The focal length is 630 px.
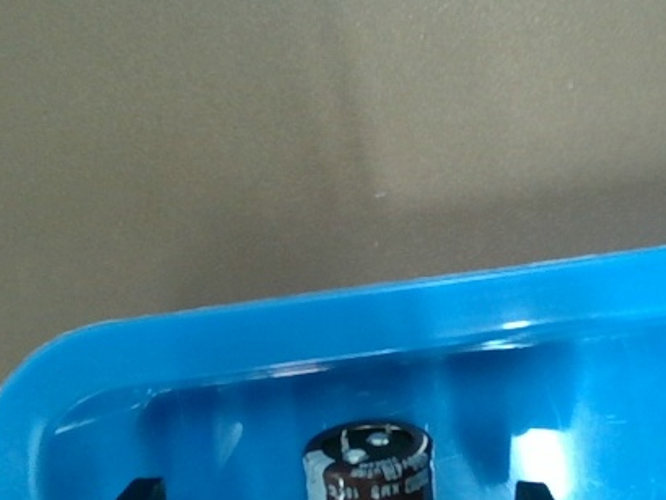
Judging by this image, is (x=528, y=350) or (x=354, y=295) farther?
(x=528, y=350)

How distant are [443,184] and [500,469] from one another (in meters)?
0.075

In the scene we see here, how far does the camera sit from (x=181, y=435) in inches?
6.48

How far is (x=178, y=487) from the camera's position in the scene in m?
0.166

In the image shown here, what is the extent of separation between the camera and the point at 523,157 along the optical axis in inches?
5.96

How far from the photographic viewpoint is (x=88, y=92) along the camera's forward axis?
159mm

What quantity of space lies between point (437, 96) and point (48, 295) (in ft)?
0.361

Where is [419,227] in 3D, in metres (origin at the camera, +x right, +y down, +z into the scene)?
(0.022, -0.006, 0.155)

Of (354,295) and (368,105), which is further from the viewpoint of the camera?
(368,105)

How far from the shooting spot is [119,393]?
13.7cm

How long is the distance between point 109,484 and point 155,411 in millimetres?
20

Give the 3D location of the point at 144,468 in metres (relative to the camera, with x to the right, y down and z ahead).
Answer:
(-0.049, 0.056, 0.164)

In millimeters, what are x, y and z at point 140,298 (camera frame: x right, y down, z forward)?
(-49, 13, 164)

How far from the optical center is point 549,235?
0.153m

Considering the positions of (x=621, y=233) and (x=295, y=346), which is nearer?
(x=295, y=346)

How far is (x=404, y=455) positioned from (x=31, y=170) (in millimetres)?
114

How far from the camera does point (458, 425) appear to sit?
0.520 ft

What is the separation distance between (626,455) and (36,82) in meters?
0.175

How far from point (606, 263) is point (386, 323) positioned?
0.148 feet

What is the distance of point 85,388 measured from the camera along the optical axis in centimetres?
13.4

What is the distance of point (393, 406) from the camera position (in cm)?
15.9
